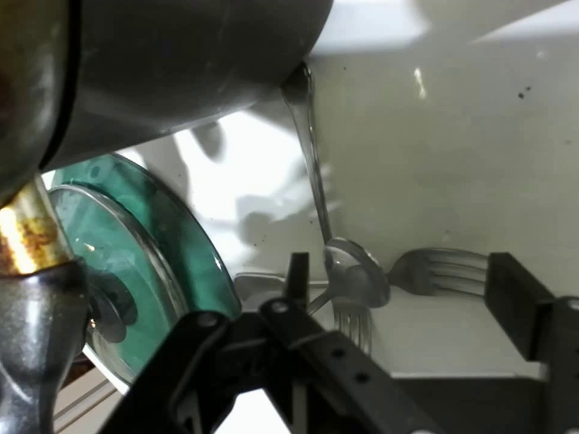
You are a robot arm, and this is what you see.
Tell me the distance from the viewpoint to pixel 572,95. Answer in cm. roughly 14.7 centimeters
Is the silver spoon near 356,275 more than 50 centimeters from where the picture was taken? no
Do you think pixel 128,85 or the fork near 442,271 is closer to the camera? pixel 128,85
Between pixel 191,235 and pixel 442,88, which is at greater depth? pixel 191,235
Estimate the distance that separates the fork near 442,271 and the silver spoon near 356,275. Answer in cm. roughly 4.5 centimeters
Can you tell how far pixel 10,248 is from the camera (cm)? roughly 12.1 centimeters
How far from the camera would you say pixel 232,358 is (cm)? roughly 11.3 centimeters
